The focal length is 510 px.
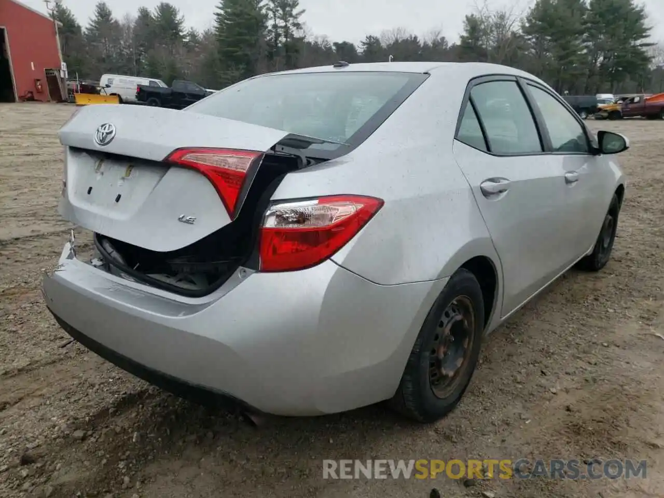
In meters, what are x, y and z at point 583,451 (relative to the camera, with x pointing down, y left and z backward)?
(0.87, -1.08, -2.18)

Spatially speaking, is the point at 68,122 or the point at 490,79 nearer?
the point at 68,122

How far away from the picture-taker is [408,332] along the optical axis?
1.91 m

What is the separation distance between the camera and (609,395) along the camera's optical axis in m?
2.60

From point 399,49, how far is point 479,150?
60423 mm

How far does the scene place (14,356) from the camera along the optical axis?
9.39ft

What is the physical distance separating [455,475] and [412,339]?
614mm

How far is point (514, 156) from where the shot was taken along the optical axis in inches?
104

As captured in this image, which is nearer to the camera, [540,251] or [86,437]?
[86,437]

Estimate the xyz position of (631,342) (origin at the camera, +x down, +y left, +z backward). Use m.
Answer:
(0.58, -1.85, -3.15)

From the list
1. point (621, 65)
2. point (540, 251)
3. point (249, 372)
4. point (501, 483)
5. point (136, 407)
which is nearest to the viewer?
point (249, 372)

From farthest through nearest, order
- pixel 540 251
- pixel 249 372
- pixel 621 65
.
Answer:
pixel 621 65
pixel 540 251
pixel 249 372

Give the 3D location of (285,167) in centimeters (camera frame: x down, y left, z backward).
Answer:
(-28, 16, -176)

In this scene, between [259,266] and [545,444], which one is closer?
[259,266]

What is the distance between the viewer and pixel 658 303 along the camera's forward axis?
147 inches

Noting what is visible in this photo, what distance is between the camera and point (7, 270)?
4.08 meters

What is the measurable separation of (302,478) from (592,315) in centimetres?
251

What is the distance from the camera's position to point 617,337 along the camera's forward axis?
322cm

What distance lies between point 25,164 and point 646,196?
33.9 feet

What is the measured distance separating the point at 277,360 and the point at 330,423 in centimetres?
85

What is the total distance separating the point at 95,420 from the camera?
91.5 inches

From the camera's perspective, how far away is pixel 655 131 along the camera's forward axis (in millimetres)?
20703

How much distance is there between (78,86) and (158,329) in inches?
1604
